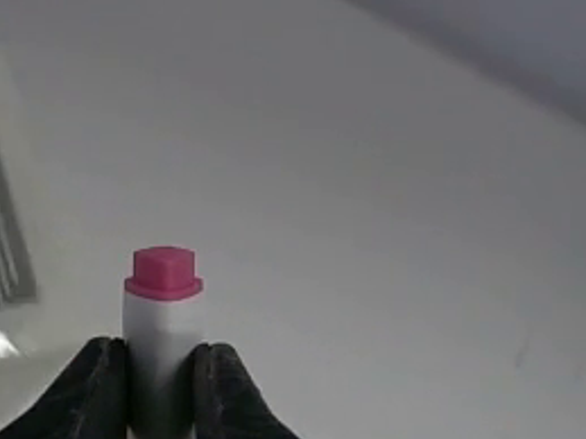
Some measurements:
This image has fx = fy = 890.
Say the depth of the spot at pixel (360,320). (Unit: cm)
48.9 centimetres
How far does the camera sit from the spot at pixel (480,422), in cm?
50.0 centimetres
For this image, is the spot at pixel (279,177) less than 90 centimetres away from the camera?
yes
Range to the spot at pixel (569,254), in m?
0.590 metres
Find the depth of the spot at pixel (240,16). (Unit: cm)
53.9 centimetres
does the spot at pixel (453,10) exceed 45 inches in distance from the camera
no
